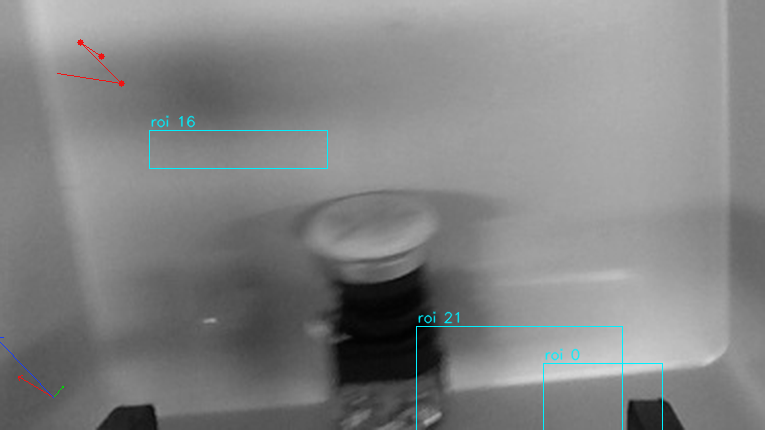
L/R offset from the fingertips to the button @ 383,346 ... left: 8 millimetres
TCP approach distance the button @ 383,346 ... 79 millimetres
